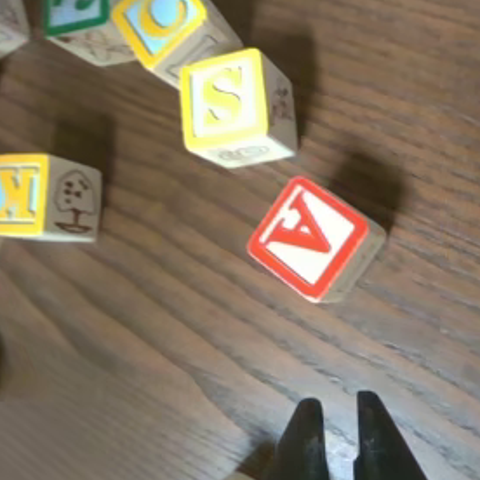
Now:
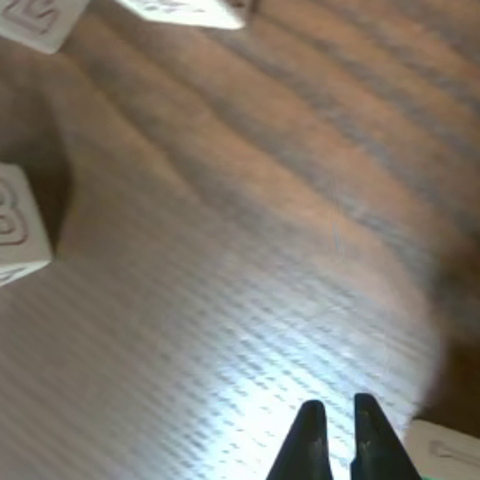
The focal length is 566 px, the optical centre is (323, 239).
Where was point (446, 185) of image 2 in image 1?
[218, 329]
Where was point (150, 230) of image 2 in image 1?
[50, 376]
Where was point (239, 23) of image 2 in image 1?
[91, 238]
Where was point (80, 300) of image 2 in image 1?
[12, 428]
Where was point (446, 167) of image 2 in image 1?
[217, 317]
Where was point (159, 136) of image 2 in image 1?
[52, 313]
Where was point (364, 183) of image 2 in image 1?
[171, 332]
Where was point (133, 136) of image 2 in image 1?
[37, 315]
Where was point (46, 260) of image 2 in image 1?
out of view
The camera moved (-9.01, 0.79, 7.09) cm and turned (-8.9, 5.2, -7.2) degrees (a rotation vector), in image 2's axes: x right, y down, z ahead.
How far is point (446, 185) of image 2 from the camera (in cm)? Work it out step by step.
Same point in image 1: (218, 329)
Lens distortion: small
With the camera's turn undone = (218, 329) rotated by (8.9, -5.2, 7.2) degrees = (160, 224)
Disparity in x = 160 − 446 = -286 px
Pixels from centre = 160 − 323 = -163 px
Depth = (focal length × move right − pixels from centre × move ahead) ÷ disparity = (566 × (-9.01) − (-163) × 7.09) ÷ (-286) = (-5099.66 − (-1155.67)) ÷ (-286) = -3943.99 ÷ (-286) = 13.8 cm
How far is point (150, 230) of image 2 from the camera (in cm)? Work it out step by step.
Same point in image 1: (50, 376)
Lens distortion: small
With the camera's turn undone = (50, 376) rotated by (8.9, -5.2, 7.2) degrees = (-20, 251)
Disparity in x = -20 − 150 = -170 px
Pixels from centre = -20 − 323 = -343 px
Depth = (focal length × move right − pixels from centre × move ahead) ÷ disparity = (566 × (-9.01) − (-343) × 7.09) ÷ (-170) = (-5099.66 − (-2431.87)) ÷ (-170) = -2667.79 ÷ (-170) = 15.7 cm
